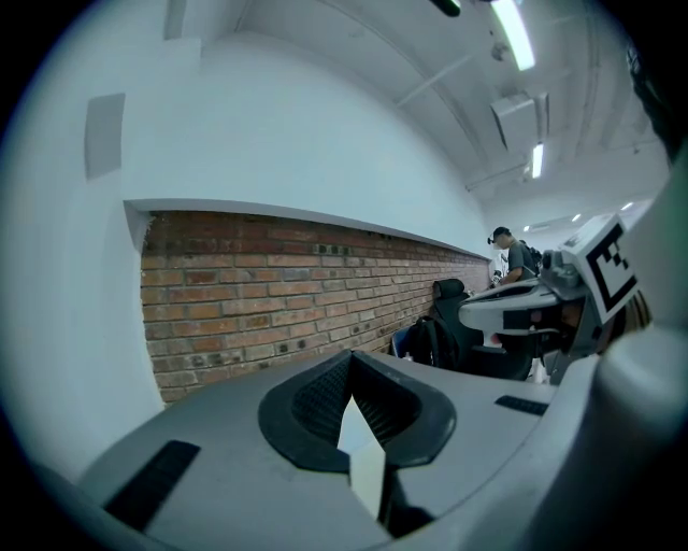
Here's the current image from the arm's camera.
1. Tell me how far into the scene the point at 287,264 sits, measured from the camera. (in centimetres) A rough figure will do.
65cm
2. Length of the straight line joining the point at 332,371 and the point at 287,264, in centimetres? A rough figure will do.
62cm
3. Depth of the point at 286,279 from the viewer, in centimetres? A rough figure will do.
64cm
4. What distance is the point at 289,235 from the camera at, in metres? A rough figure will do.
0.66m
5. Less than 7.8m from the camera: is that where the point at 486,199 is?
Yes
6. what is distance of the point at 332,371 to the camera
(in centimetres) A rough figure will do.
8cm
